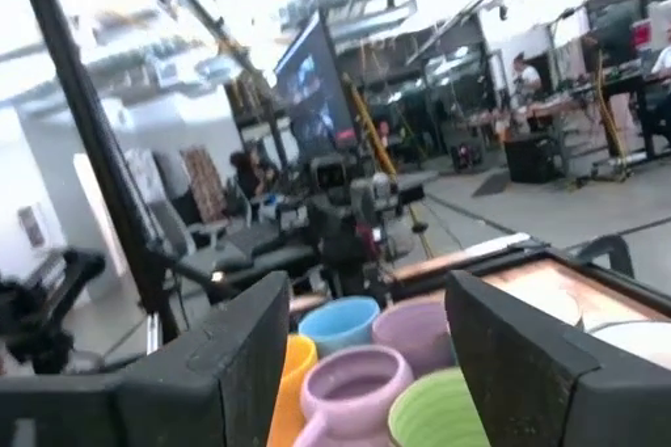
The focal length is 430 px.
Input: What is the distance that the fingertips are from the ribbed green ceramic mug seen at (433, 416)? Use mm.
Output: From the end effector fingertips to the ribbed green ceramic mug seen at (433, 416) it is 222 mm.
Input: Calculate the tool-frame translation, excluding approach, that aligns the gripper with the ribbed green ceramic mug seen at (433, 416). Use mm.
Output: In the end effector's frame, pointing the fingers straight at the ribbed green ceramic mug seen at (433, 416) calls for a shift of 57 mm right and 174 mm down.
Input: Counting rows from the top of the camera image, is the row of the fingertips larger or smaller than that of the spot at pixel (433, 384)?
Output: The row number is smaller for the fingertips.
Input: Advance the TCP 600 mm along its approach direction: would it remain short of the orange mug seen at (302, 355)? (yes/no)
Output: no
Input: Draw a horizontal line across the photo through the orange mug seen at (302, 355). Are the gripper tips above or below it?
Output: The gripper tips appear above the orange mug seen at (302, 355) in the photo.
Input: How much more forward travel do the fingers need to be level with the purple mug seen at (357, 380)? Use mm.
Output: The remaining forward travel before the fingers are even with the purple mug seen at (357, 380) is 188 mm.
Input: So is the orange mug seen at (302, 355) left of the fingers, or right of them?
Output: Horizontally, the orange mug seen at (302, 355) is offset from the gripper to the left.
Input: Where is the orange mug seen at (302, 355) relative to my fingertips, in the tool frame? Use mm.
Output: The TCP reaches the orange mug seen at (302, 355) after a tool-frame translation of 43 mm left, 228 mm down and 252 mm forward.
